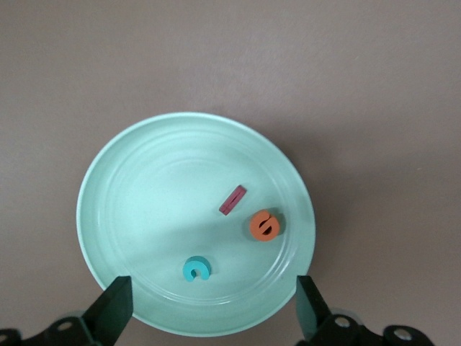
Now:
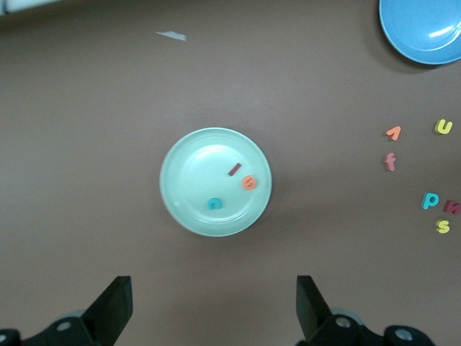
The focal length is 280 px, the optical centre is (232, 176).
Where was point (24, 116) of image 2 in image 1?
out of view
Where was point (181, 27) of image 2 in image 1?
out of view
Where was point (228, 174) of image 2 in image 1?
[220, 208]
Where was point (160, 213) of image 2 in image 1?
[92, 287]
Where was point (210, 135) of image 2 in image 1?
[173, 130]
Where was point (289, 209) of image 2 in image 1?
[349, 271]
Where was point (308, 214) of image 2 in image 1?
[389, 279]
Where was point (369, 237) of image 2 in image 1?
out of view
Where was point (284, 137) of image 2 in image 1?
[339, 123]
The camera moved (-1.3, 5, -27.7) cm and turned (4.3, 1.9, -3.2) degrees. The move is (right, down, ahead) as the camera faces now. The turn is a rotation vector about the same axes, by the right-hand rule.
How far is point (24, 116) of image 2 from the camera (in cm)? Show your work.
In image 1: out of view, so can't triangulate
Depth by eye: about 51.4 cm
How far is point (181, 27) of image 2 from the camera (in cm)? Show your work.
In image 1: out of view, so can't triangulate
Depth by eye: about 49.1 cm
